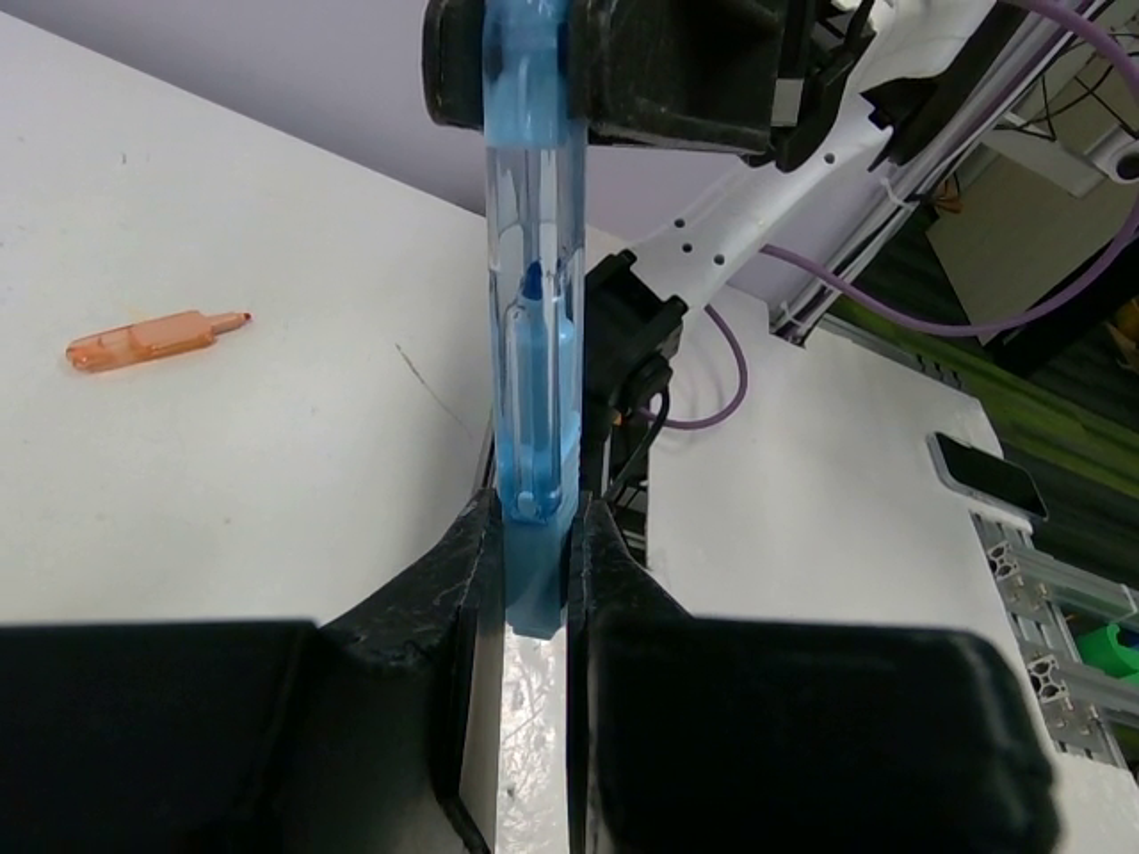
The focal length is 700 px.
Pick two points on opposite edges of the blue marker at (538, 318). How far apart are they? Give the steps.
Actual span ≈ 1.4 cm
Edges: (492, 318), (582, 318)
Span in the image = 582 − 492 = 90 px
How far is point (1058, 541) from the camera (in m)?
2.453
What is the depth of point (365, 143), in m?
0.691
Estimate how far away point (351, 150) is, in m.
0.698
